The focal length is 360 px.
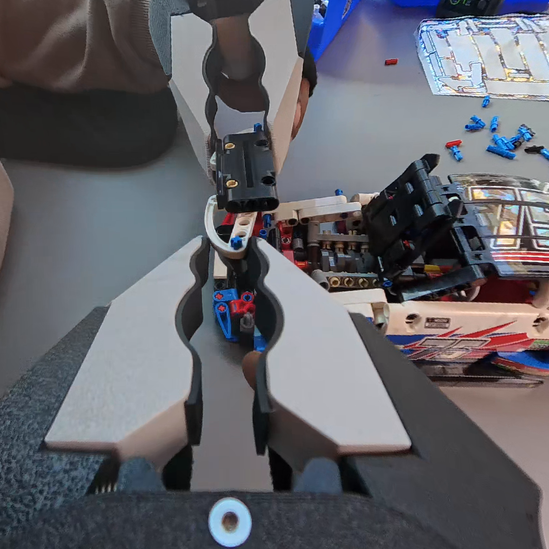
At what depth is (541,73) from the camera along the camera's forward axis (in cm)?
44.3

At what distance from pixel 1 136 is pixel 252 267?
0.971 ft

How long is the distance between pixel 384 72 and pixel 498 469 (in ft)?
1.534

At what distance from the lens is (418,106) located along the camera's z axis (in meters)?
0.398

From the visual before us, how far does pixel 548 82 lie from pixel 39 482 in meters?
0.569

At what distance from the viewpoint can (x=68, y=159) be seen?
0.284m

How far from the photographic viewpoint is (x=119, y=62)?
293mm

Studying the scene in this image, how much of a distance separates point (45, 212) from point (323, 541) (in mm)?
289

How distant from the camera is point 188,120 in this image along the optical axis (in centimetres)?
19.6

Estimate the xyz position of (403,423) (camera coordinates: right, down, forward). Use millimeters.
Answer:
(23, 28, 71)

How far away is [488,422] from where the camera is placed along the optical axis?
0.208m

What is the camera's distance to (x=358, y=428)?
6.8 cm

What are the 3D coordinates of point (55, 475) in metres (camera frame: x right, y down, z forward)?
(-0.037, 0.033, 0.054)

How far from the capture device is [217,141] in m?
0.184

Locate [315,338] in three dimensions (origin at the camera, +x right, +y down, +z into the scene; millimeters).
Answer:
(9, 15, 88)

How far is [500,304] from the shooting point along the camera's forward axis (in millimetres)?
195
